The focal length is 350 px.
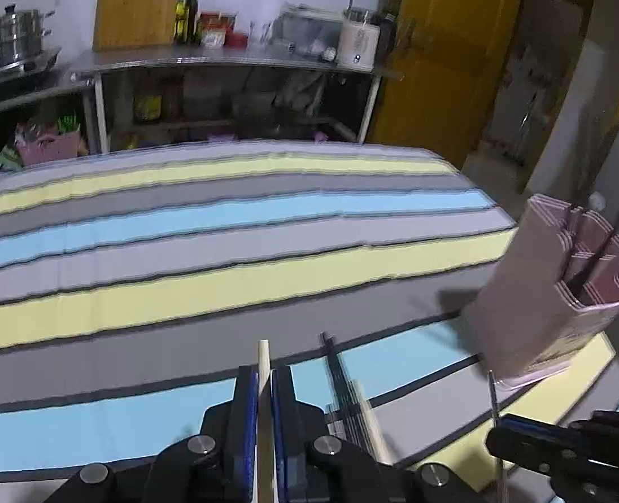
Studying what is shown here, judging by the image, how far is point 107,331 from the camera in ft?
0.738

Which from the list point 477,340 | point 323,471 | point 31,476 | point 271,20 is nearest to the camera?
point 323,471

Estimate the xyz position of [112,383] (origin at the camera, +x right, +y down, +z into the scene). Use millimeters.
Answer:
(-133, 89, 196)

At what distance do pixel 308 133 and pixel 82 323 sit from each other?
4.346 feet

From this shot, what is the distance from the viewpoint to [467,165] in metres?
2.786

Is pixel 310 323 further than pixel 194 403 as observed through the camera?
Yes

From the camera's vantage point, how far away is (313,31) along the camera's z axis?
123.0 cm

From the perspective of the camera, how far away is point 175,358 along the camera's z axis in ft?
0.739

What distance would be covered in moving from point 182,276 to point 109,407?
13.0 centimetres

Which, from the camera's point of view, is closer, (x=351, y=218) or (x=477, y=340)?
(x=477, y=340)

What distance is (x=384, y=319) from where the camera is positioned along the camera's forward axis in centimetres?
29.5

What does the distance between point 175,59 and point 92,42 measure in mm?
533

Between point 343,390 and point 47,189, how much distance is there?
411mm

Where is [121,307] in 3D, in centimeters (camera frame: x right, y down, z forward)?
(-14.9, 4.3, 24.5)

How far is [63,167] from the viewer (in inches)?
15.14

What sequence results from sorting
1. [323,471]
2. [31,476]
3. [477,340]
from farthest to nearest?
[477,340] → [31,476] → [323,471]

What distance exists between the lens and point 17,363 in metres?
0.180

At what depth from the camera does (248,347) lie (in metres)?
0.246

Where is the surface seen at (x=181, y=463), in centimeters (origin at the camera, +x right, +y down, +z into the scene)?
(-2.8, 4.8, 6.4)

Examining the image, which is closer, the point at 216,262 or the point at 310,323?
the point at 310,323

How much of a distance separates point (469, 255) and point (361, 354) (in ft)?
0.748

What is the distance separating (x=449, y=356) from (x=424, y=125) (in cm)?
163.9

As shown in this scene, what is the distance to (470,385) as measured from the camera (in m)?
0.259
